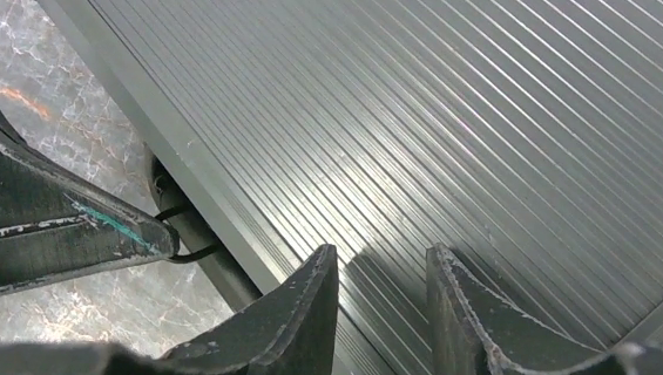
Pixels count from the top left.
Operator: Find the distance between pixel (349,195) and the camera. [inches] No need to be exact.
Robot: approx. 6 inches
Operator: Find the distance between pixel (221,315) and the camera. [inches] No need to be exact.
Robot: approx. 11 inches
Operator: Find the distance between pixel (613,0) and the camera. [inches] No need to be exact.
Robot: approx. 6 inches
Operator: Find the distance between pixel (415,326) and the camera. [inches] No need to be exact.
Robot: approx. 6 inches
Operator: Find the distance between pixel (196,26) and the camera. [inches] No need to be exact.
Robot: approx. 8 inches
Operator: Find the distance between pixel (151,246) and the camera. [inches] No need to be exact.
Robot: approx. 9 inches
